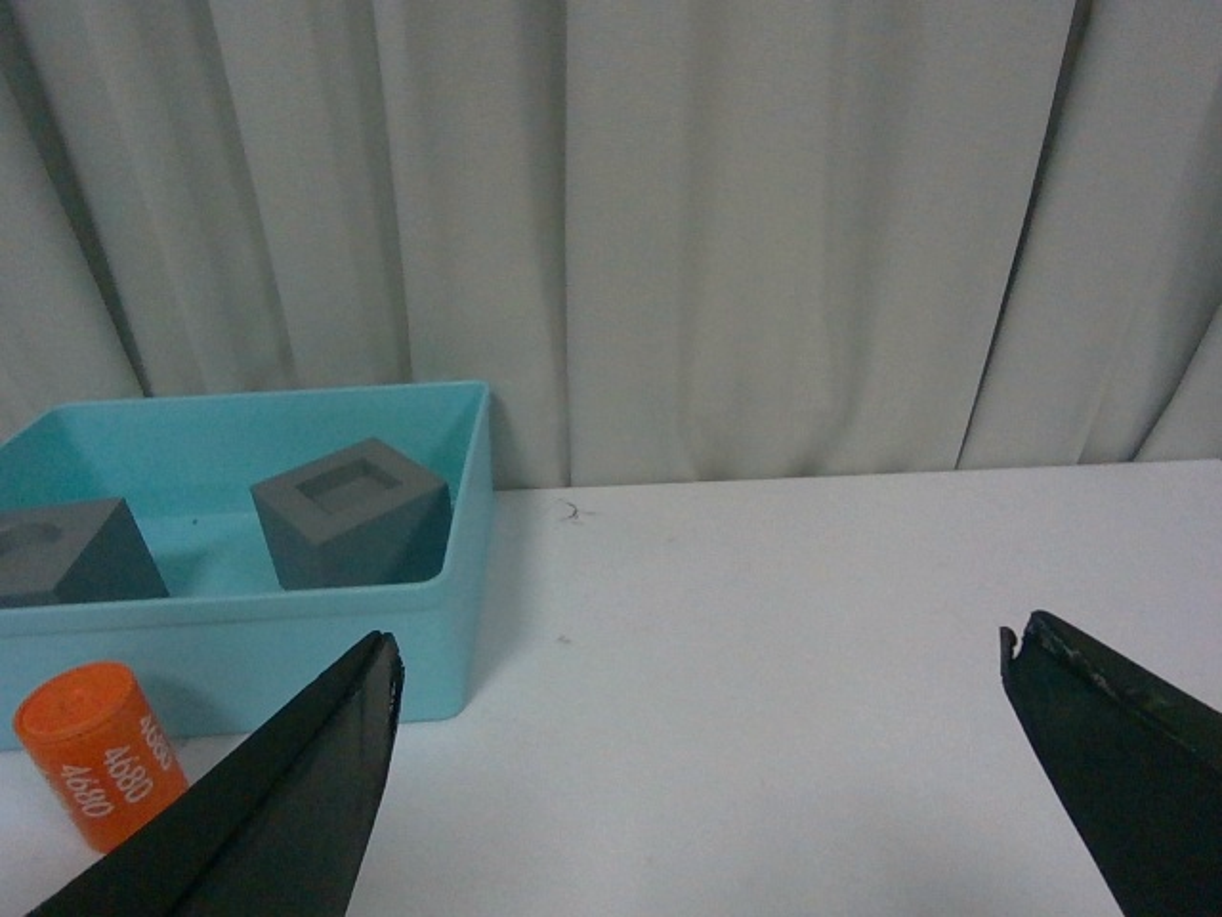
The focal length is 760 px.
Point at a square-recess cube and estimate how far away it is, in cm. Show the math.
Position in the image: (358, 516)
Edge pixels: (269, 547), (447, 494)
Size in the image = √((447 - 269)² + (547 - 494)²) = 186 px
Physical size ≈ 11.9 cm
Distance from the camera = focal length × physical size / size in the image = 760 × 11.9 / 186 = 48.6 cm
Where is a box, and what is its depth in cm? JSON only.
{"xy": [90, 447], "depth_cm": 56.5}
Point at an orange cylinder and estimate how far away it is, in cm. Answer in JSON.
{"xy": [86, 725], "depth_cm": 32.0}
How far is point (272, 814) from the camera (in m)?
0.070
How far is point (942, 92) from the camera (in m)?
0.458
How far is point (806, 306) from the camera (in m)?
0.545
